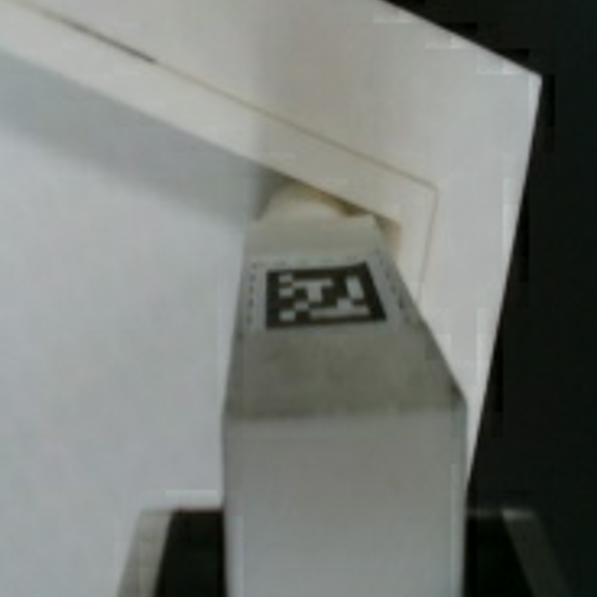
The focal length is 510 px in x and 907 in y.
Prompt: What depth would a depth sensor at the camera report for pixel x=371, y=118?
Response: About 4.8 inches

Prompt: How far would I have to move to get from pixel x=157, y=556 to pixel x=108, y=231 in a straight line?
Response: About 3.3 inches

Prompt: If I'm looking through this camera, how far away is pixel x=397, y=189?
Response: About 4.9 inches

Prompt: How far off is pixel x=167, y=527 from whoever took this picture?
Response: About 3.1 inches

